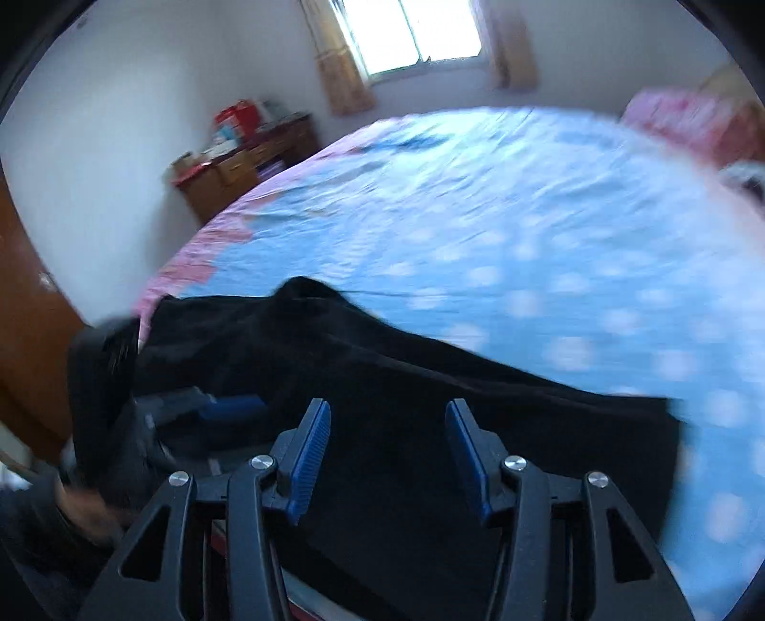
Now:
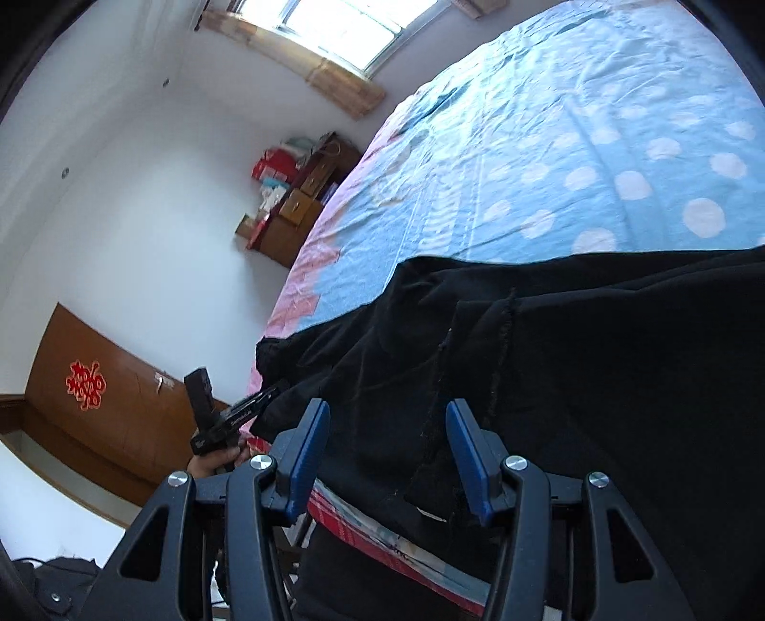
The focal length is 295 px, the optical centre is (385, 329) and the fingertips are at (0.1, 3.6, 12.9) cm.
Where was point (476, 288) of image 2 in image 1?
[347, 329]
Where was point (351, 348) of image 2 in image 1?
[224, 334]
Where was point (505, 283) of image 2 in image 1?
[370, 336]
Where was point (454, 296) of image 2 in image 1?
[327, 328]
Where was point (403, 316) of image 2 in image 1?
[279, 326]
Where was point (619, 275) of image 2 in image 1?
[465, 371]
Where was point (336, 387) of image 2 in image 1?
[201, 364]
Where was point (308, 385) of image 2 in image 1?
[176, 350]
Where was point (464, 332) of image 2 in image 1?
[326, 365]
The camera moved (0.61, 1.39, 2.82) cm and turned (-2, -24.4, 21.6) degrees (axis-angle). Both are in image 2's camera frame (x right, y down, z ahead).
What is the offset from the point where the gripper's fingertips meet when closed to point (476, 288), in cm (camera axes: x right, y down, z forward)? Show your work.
Match in image 1: (347, 329)
Lens distortion: too large to triangulate
Depth by eye ≈ 20.4 cm
Right of the camera ≈ 6.5 cm
Down from the camera ≈ -2.9 cm
Offset = (right, down, depth) - fingertips = (6.5, -2.9, 20.4) - (0.1, 3.6, 12.9) = (6.4, -6.5, 7.5) cm
Would closing now pinch that exact spot? no
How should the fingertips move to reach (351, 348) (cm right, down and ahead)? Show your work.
Match in image 1: (224, 334)
Lens distortion: too large to triangulate
Depth by eye ≈ 32.4 cm
Right of the camera = (x - centre x) × depth / focal length = (351 - 385) × 32.4 / 295 = -3.7 cm
Down from the camera = (y - centre y) × depth / focal length = (348 - 329) × 32.4 / 295 = 2.1 cm
Offset = (right, down, depth) - fingertips = (-3.7, 2.1, 32.4) - (0.1, 3.6, 12.9) = (-3.8, -1.5, 19.5) cm
Would closing now pinch that exact spot? no
